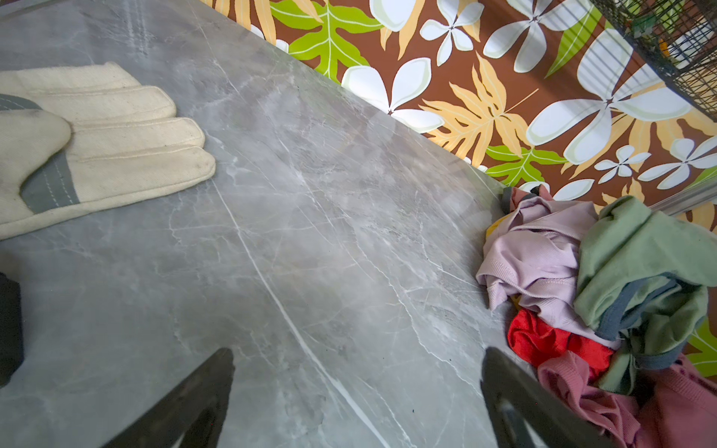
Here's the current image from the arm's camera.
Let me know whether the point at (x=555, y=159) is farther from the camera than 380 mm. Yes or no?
yes

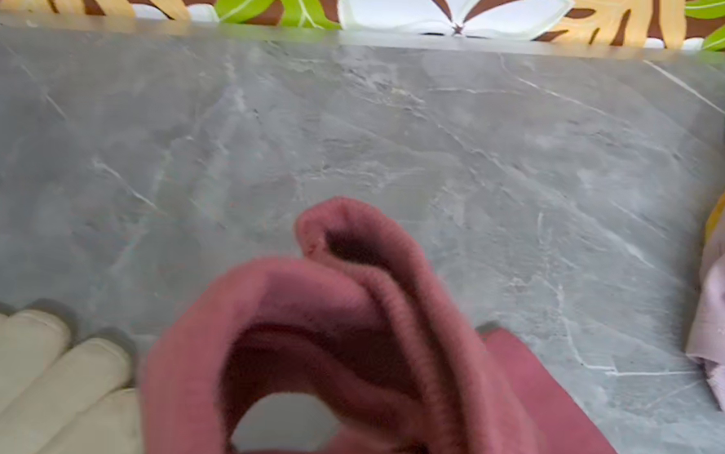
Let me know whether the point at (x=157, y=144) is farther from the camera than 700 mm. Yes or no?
no

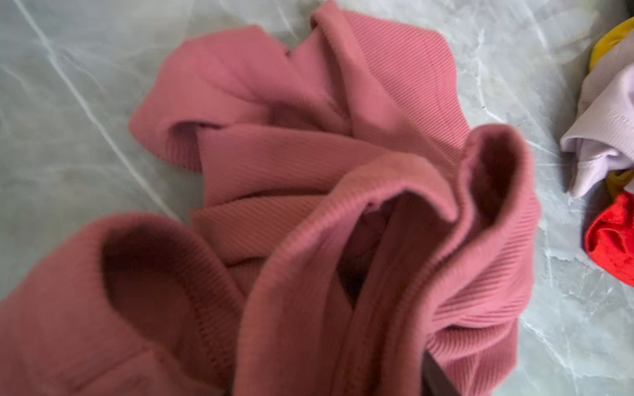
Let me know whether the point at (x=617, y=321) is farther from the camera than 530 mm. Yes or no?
no

